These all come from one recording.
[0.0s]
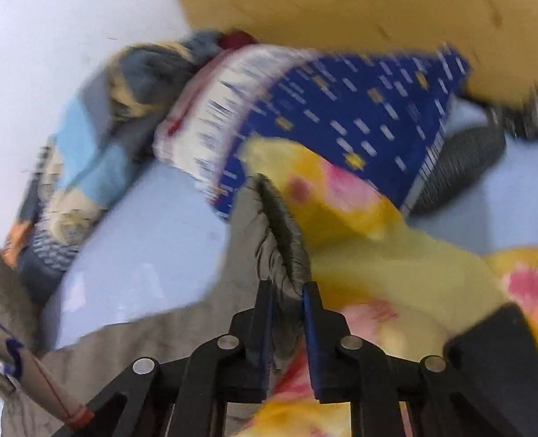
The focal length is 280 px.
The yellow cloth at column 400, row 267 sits 20.3 cm from the camera.
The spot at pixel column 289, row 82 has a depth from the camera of 33.3 cm.
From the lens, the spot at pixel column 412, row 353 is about 16.0 cm away.
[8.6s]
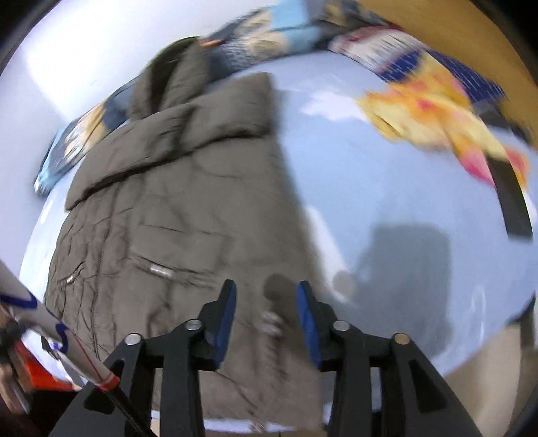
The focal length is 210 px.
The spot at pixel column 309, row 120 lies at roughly 29.5 cm from the camera.
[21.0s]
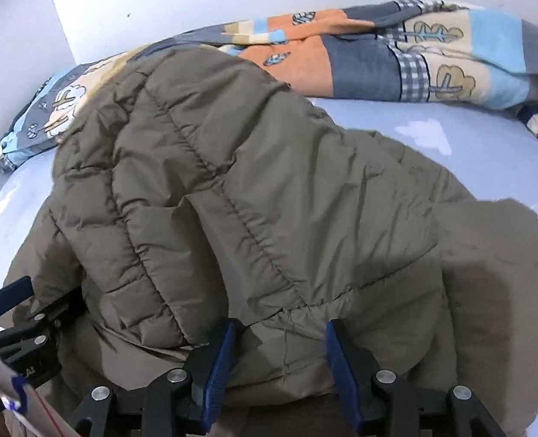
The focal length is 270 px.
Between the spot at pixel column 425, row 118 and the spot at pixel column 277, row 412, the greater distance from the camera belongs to the spot at pixel column 425, row 118.
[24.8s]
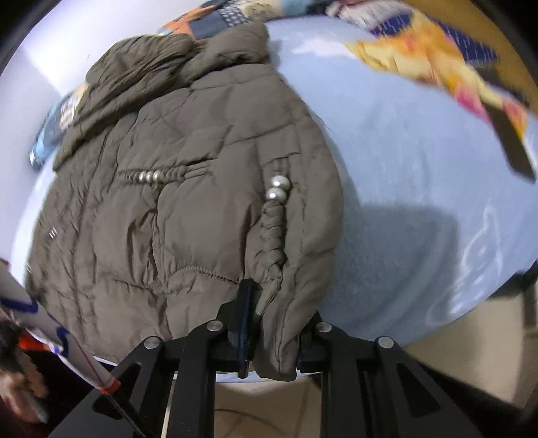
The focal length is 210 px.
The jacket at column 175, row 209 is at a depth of 13.0 cm.
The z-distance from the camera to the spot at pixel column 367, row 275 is 11.8 cm.
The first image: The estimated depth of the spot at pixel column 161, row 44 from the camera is 46.9 cm.
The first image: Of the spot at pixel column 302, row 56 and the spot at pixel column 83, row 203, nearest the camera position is the spot at pixel column 302, row 56.
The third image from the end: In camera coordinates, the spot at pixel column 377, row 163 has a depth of 22.7 cm.
